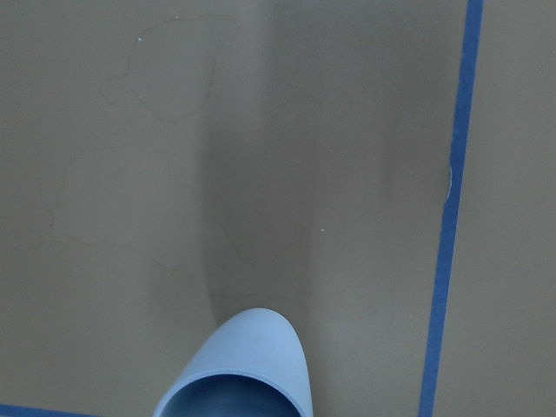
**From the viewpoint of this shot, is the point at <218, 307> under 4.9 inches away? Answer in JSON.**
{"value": false}

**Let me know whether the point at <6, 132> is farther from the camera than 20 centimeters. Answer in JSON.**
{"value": true}

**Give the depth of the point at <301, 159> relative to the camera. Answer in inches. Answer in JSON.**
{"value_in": 11.0}

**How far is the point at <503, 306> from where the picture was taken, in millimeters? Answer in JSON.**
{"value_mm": 281}

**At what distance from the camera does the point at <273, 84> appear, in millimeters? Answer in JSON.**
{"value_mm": 276}

